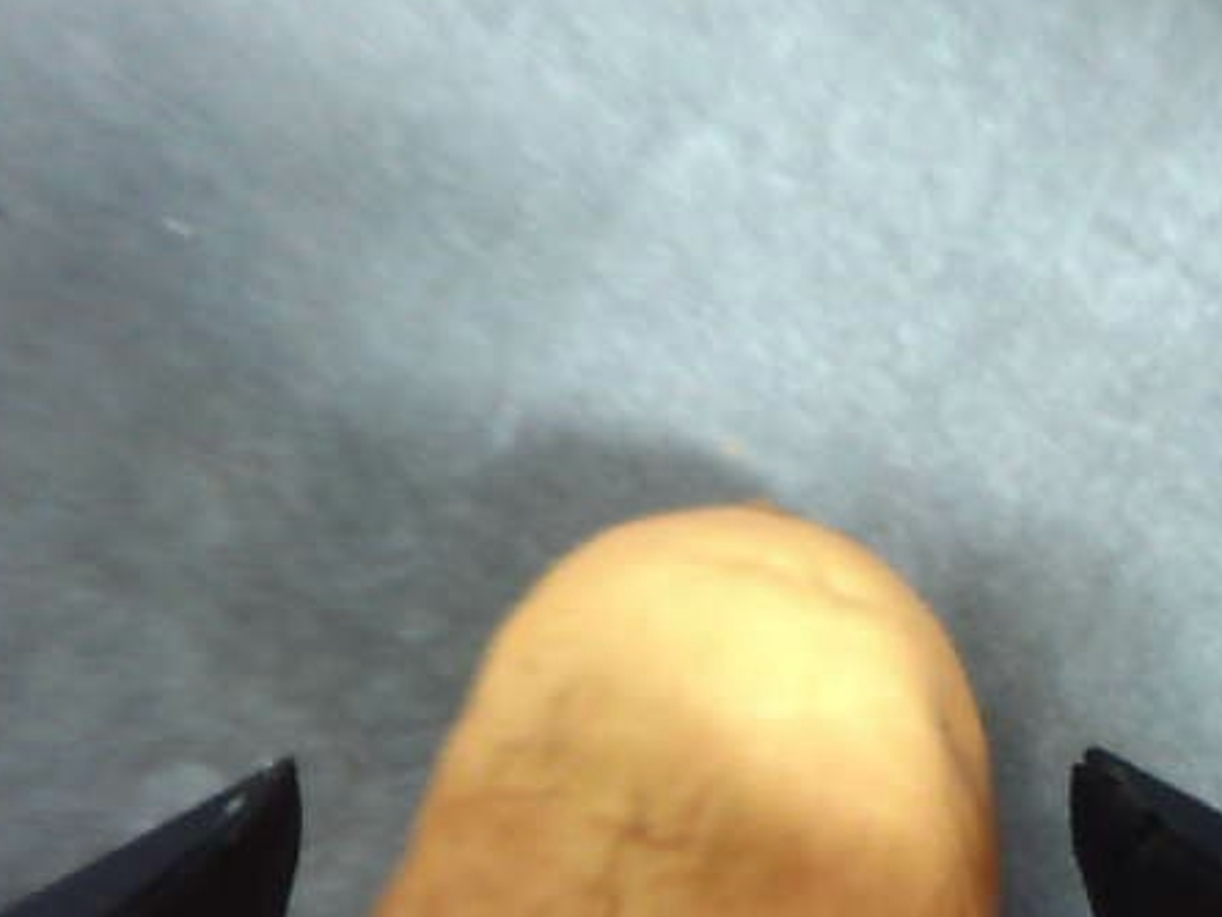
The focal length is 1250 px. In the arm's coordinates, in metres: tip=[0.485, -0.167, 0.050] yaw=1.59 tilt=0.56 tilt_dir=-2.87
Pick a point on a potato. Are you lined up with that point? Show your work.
Potato: at (697, 877)
Where the gripper would land: (689, 797)
Error right in the picture ≈ 0.004 m
Error up in the picture ≈ -0.006 m
Picture right, in the arm's axes = (cos(yaw), sin(yaw)) = (cos(1.59), sin(1.59)) = (-0.019, 1.000)
Picture up, in the arm's axes = (-sin(yaw), cos(yaw)) = (-1.000, -0.019)
Move = error right × picture right + error up × picture up = 0.004 × (-0.019, 1.000) + (-0.006) × (-1.000, -0.019) = (0.006, 0.004) m
Target = tip + move = (0.485, -0.167) + (0.006, 0.004) = (0.491, -0.163) m
Length of the move = √(0.006² + 0.004²) = 0.007 m
Lined up (within 0.02 m)? 0.007 < 0.02, so yes
